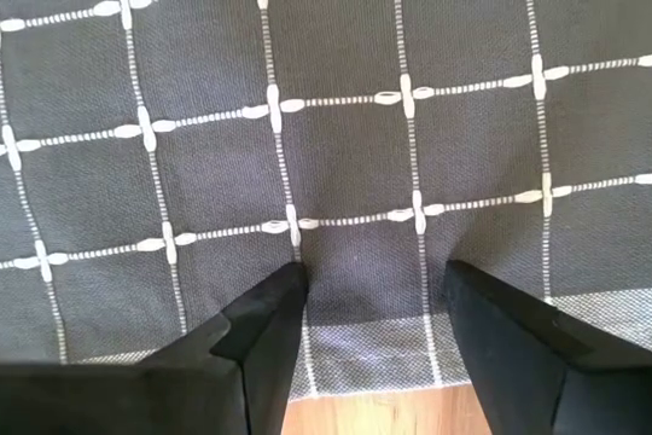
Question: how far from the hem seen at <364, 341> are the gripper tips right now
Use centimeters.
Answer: 1.6 centimeters

